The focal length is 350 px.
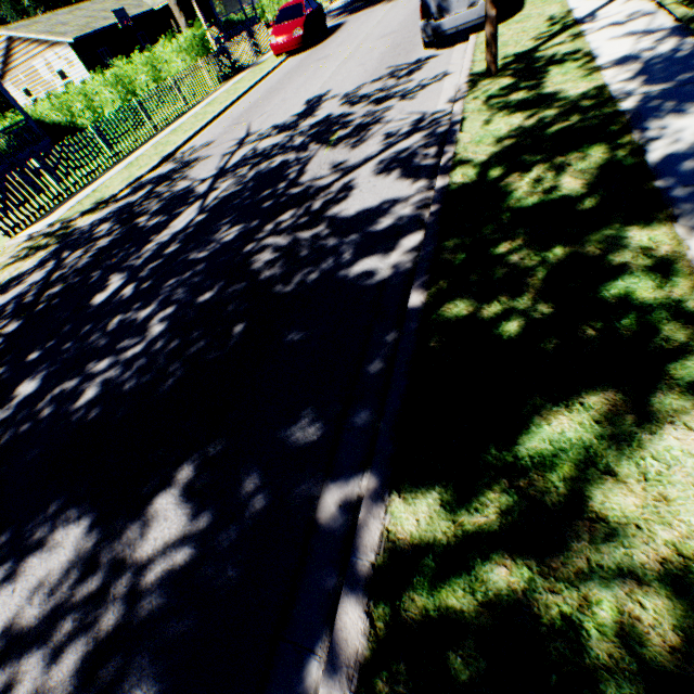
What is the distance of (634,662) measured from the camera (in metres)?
1.45

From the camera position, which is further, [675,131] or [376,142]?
[376,142]

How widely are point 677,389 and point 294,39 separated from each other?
20.4 m

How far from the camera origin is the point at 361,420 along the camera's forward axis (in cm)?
274

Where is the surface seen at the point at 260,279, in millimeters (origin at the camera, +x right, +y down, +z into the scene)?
(-1130, -888, 4547)

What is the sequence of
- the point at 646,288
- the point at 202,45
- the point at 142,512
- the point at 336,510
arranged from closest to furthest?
the point at 336,510 < the point at 646,288 < the point at 142,512 < the point at 202,45

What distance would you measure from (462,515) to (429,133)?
19.9 ft

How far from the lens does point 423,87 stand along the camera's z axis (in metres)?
7.59

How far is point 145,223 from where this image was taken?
24.3ft

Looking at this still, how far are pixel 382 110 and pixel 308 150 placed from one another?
1.86m

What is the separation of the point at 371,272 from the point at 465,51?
809 cm

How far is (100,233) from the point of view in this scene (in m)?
7.97

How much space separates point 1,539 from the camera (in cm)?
308

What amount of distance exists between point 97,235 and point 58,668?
326 inches

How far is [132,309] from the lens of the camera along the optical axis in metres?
5.10

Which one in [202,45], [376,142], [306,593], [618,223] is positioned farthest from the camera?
[202,45]

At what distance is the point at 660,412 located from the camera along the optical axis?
202 cm

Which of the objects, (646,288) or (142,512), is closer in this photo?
(646,288)

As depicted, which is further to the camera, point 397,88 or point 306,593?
point 397,88

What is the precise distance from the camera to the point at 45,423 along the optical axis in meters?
3.98

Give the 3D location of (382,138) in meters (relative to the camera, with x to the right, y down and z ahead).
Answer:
(0.65, -3.86, 6.42)

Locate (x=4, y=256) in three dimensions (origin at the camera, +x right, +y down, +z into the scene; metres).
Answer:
(-9.12, -2.41, 9.25)

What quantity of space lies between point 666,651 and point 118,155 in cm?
1736
